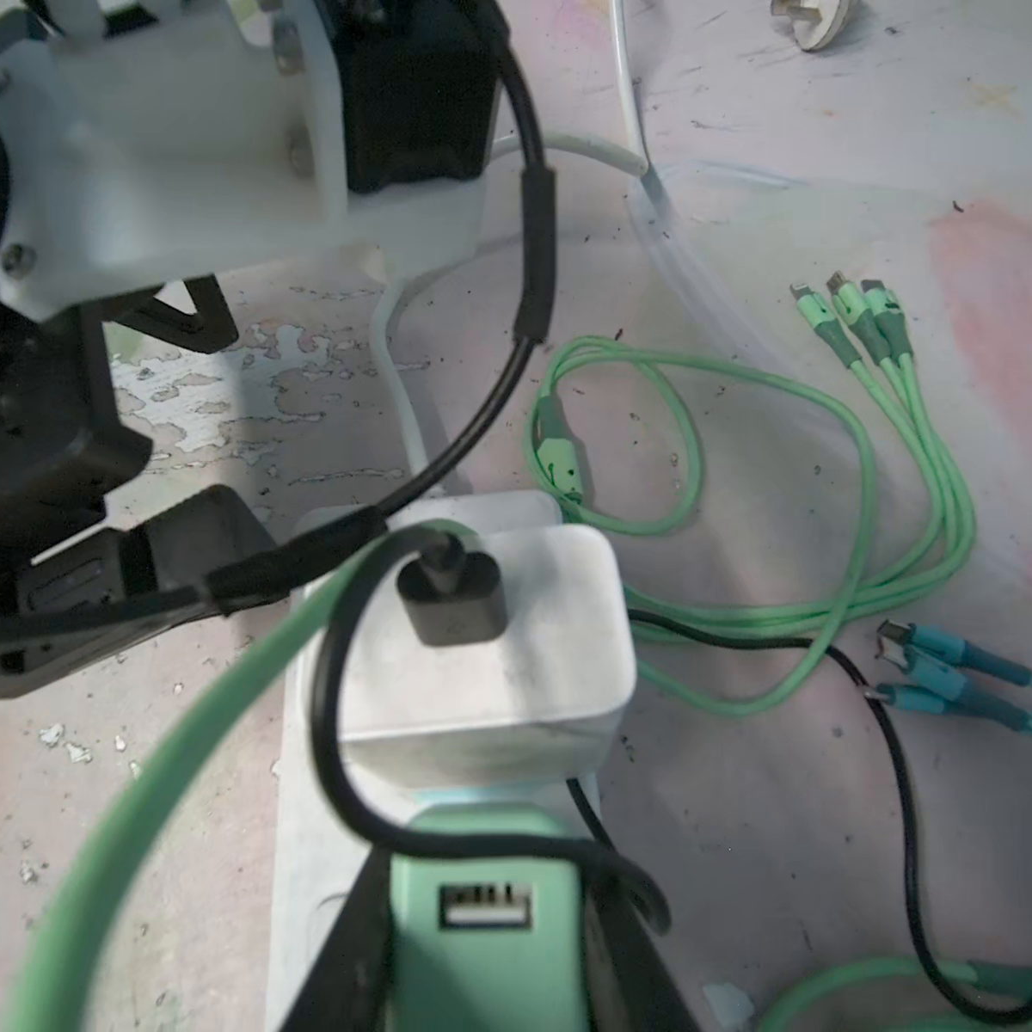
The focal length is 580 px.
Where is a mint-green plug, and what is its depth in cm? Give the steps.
Position in the image: (809, 298)
Edges: (797, 284), (853, 363)
Size in pixels = sqrt((853 - 797)^2 + (363 - 284)^2) = 97 px
Actual size: about 3.8 cm
Distance from the camera = focal length * actual size / size in pixels = 580 * 3.8 / 97 = 22.7 cm
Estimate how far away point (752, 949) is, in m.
0.151
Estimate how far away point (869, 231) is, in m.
0.243
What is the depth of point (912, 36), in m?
0.290
